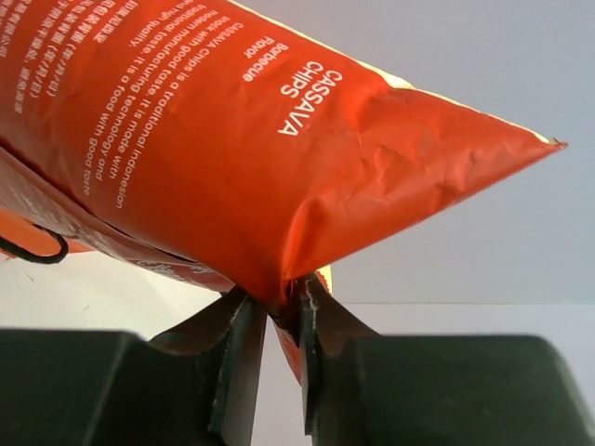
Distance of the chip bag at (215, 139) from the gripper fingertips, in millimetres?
around 73 millimetres
